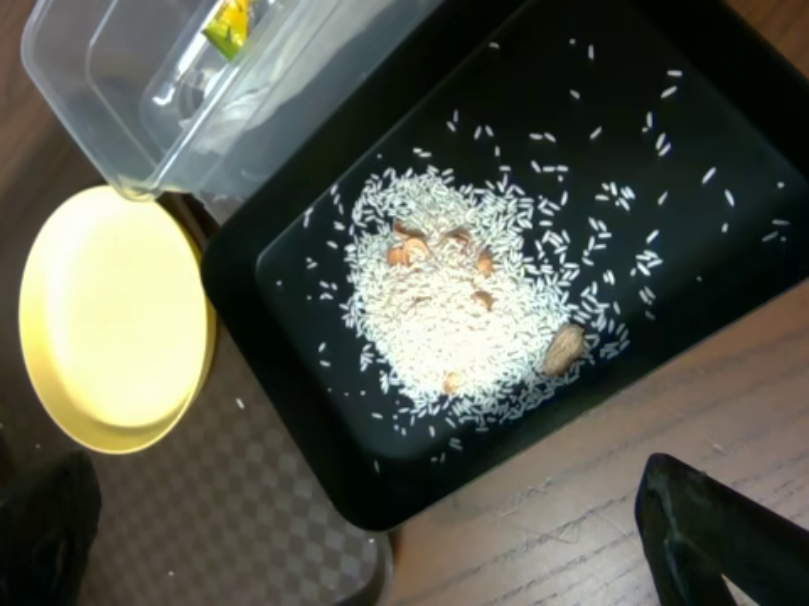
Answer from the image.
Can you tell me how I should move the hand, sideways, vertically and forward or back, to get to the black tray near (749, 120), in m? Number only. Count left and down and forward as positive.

[-0.17, -0.04, 0.18]

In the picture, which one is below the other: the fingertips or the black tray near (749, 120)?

the fingertips

